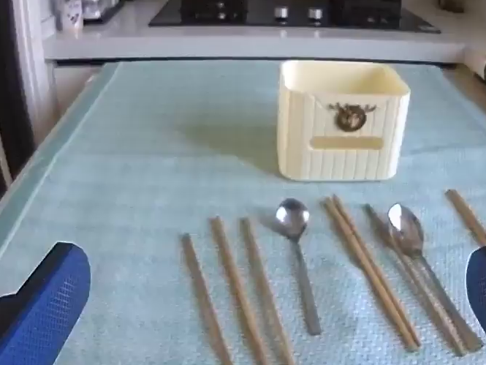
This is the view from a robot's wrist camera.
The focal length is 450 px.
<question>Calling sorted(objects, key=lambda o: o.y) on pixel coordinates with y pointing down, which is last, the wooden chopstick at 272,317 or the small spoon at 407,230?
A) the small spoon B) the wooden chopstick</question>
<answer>B) the wooden chopstick</answer>
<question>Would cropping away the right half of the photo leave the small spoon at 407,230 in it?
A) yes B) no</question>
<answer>B) no</answer>
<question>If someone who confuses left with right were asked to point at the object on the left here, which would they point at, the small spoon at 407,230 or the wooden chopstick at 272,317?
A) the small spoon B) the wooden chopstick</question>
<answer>A) the small spoon</answer>
